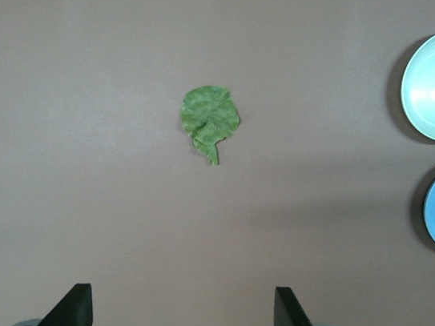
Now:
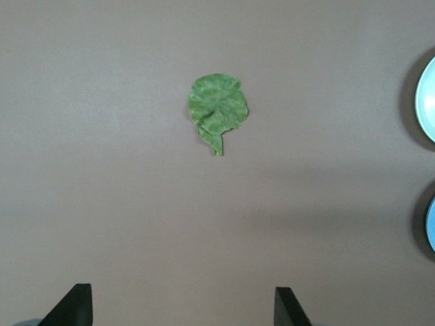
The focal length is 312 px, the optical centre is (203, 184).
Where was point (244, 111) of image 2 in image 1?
[236, 120]
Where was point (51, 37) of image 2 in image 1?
[43, 64]
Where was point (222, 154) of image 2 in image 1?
[217, 164]
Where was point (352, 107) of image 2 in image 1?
[340, 107]
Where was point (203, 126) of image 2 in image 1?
[196, 137]
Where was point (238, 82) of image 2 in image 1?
[227, 92]
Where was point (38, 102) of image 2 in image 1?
[35, 127]
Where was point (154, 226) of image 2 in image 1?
[157, 238]
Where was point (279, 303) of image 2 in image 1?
on the gripper
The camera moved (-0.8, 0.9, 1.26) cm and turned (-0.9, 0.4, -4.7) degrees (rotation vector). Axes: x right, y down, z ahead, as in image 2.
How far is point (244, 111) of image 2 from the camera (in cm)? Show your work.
Same point in image 1: (236, 120)
Lens distortion: small
Corrected for the turn = (236, 120) rotated by (0.9, -0.4, 4.7) degrees = (239, 118)
Disparity in y = 118 - 111 = 7 px, too small to triangulate
Estimated depth ~ 57.0 cm
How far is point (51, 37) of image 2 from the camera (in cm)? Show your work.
Same point in image 1: (43, 64)
Lens distortion: small
Corrected for the turn = (43, 64) rotated by (0.9, -0.4, 4.7) degrees = (50, 45)
Disparity in y = 45 - 37 = 8 px, too small to triangulate
Estimated depth ~ 57.2 cm
